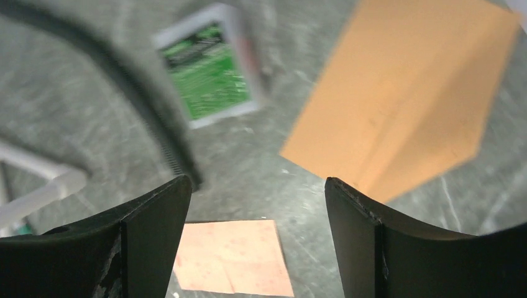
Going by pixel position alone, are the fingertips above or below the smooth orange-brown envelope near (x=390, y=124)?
Below.
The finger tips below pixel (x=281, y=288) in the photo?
No.
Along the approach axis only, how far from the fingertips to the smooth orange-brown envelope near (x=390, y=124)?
12 centimeters.
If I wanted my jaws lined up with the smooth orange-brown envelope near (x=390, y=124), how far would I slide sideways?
Right: 13 centimeters.
